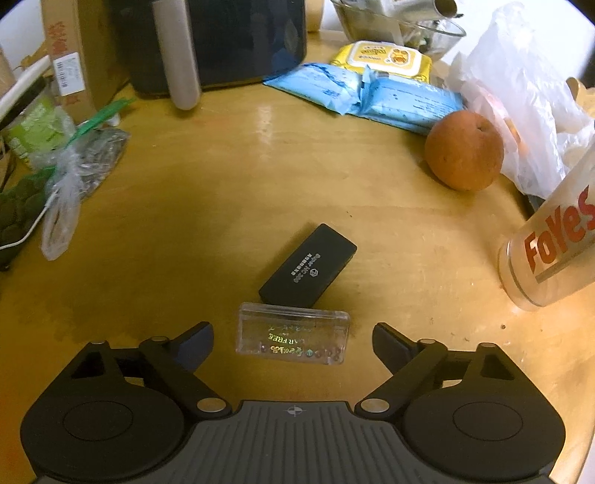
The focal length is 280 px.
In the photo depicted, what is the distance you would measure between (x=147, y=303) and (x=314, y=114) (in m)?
0.251

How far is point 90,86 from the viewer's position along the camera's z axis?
237mm

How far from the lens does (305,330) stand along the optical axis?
0.477 ft

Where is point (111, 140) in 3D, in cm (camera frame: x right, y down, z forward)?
(-21.7, -13.9, 25.6)

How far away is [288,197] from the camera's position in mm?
226

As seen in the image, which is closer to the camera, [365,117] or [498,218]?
[498,218]

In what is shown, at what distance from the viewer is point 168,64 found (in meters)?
0.201

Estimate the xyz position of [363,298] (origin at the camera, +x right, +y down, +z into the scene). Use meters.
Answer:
(0.048, 0.027, 0.188)

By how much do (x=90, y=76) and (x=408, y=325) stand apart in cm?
44.9

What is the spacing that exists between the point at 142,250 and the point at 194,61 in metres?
0.188

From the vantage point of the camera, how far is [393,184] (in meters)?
0.234

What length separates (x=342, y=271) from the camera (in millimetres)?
198

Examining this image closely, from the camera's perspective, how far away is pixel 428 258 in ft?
0.662

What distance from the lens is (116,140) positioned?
259mm

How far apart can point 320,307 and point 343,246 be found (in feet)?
0.146

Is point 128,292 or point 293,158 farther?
point 293,158

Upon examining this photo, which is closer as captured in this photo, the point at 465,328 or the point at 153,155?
the point at 465,328

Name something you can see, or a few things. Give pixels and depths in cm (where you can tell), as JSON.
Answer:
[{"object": "wooden table", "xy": [185, 209], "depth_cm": 22.2}, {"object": "black rectangular case", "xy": [308, 265], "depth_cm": 18.2}, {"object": "clear plastic box", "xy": [293, 336]}, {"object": "white plastic bag", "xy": [521, 104]}]
